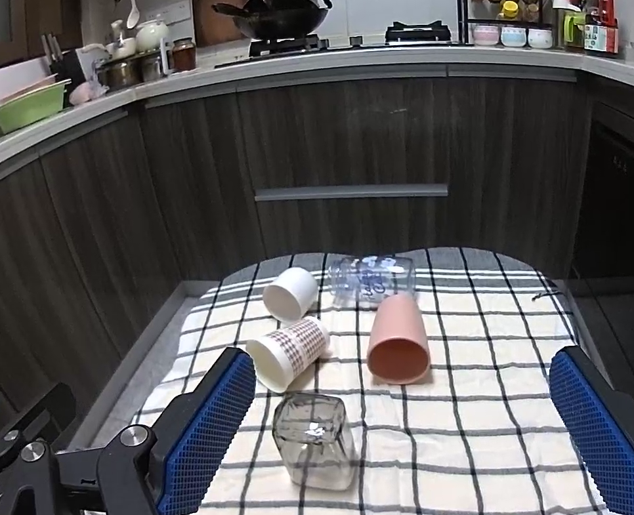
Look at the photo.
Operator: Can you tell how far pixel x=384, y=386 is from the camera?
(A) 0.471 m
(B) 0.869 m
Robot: A
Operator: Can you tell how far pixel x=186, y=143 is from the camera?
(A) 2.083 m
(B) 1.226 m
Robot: B
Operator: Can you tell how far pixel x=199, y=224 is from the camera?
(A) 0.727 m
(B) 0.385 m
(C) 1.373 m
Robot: C
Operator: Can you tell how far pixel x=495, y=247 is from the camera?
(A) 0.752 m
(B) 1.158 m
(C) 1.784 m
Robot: B
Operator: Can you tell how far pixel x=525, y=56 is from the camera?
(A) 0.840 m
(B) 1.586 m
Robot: A
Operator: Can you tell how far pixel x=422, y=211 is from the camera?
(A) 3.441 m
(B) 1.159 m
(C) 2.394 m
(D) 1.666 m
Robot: B
